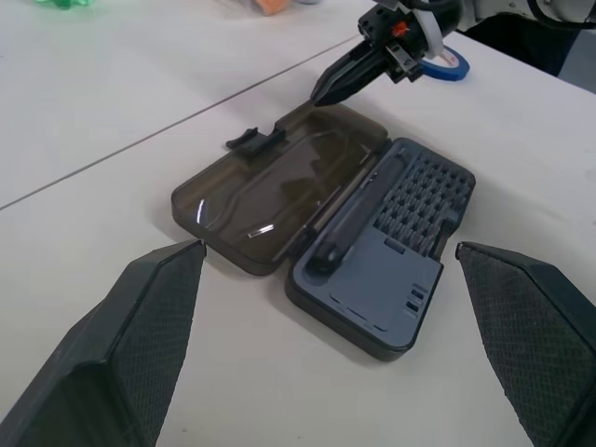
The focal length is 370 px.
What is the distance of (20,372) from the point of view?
0.162 metres

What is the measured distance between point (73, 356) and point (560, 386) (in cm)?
8.2

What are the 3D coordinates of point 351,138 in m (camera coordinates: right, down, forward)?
(0.047, -0.078, 0.328)

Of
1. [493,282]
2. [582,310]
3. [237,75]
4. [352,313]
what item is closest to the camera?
[582,310]

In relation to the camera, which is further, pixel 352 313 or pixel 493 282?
pixel 352 313

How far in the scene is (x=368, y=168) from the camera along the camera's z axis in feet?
1.001

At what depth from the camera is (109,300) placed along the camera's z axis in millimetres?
68

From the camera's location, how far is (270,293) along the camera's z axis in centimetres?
21.8

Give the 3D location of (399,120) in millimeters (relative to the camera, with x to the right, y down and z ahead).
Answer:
(109, -113, 394)

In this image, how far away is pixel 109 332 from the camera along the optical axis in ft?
0.198

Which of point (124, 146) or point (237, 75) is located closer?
point (124, 146)

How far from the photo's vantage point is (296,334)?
0.204 metres

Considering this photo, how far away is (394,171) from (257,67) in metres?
0.206

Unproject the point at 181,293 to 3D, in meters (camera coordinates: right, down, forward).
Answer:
(-0.027, 0.016, 0.085)

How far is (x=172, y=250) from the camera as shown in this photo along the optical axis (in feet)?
0.287

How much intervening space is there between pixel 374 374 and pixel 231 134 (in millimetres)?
219

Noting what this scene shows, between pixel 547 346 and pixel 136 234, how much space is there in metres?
0.217

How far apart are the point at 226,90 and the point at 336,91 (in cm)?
11.5

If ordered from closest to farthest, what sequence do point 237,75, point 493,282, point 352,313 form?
point 493,282
point 352,313
point 237,75

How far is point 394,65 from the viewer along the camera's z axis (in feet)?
0.991

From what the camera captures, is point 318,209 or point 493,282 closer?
point 493,282

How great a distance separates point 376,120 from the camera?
0.383m

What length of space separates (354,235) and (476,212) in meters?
0.138
